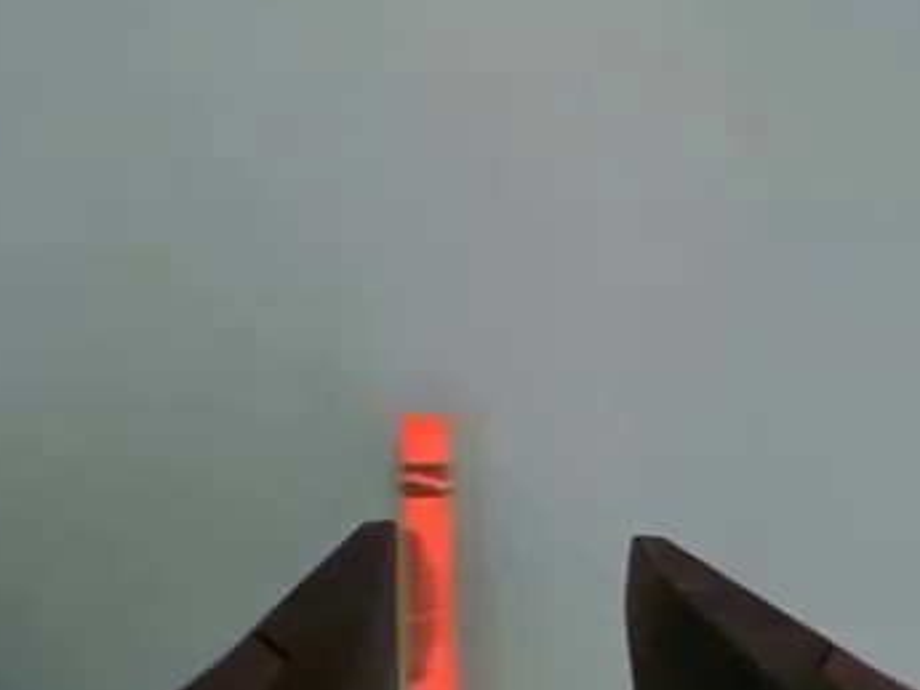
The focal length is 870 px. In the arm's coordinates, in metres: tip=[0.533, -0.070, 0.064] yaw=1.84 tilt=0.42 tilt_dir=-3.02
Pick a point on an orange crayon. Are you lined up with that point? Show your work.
Orange crayon: at (425, 643)
Going straight down, the gripper lands at: (484, 539)
Offset right in the picture ≈ -0.011 m
Offset up in the picture ≈ -0.018 m
Picture right, in the arm's axes = (cos(yaw), sin(yaw)) = (cos(1.84), sin(1.84)) = (-0.266, 0.964)
Picture up, in the arm's axes = (-sin(yaw), cos(yaw)) = (-0.964, -0.266)
Move = offset right × picture right + offset up × picture up = -0.011 × (-0.266, 0.964) + (-0.018) × (-0.964, -0.266) = (0.020, -0.006) m
Goal = tip + move = (0.533, -0.070) + (0.020, -0.006) = (0.553, -0.076) m
Length of the move = √(0.020² + (-0.006)²) = 0.021 m
Lined up (within 0.02 m)? 0.021 ≥ 0.02, so no
